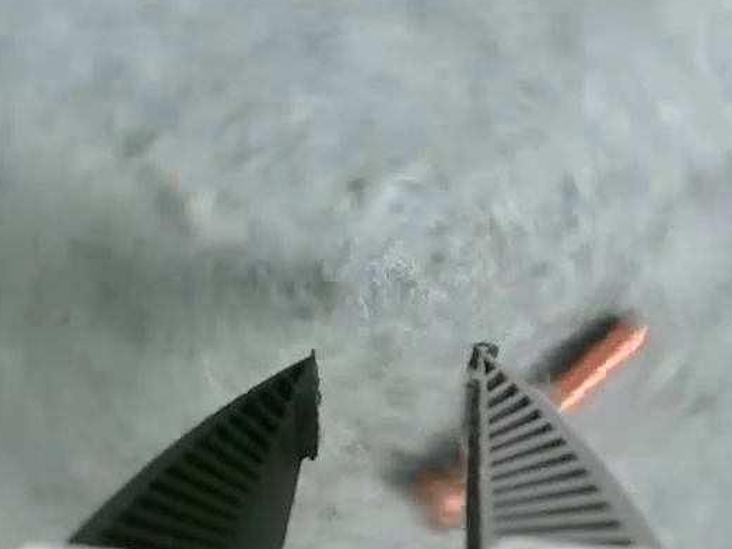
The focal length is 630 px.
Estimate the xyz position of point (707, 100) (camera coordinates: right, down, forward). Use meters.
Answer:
(0.077, -0.039, 0.146)

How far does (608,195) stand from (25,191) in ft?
0.49

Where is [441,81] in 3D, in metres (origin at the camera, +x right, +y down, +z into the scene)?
(0.018, -0.045, 0.150)

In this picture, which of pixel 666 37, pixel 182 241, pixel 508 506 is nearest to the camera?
pixel 508 506

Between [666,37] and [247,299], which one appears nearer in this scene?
[666,37]

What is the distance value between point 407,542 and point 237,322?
0.281ft

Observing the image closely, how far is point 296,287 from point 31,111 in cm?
8.2

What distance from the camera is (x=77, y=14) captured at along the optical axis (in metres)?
0.15

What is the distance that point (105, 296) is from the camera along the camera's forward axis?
6.93 inches

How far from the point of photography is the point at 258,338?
6.92 inches

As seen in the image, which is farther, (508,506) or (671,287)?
(671,287)

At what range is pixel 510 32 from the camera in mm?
145

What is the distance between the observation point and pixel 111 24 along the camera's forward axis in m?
0.15

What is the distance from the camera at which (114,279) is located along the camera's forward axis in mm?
174

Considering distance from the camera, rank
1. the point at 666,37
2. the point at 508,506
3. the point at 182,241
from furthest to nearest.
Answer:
the point at 182,241 → the point at 666,37 → the point at 508,506

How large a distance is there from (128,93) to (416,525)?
0.15m

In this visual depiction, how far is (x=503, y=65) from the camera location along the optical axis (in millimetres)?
147

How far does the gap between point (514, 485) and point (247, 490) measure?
40mm

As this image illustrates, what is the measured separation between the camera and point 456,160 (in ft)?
0.51

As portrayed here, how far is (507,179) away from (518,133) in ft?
0.04

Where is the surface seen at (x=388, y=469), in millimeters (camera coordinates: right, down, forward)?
(7, 57, 185)

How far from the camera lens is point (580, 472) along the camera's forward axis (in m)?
0.09

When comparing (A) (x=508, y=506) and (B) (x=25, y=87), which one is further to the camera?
(B) (x=25, y=87)
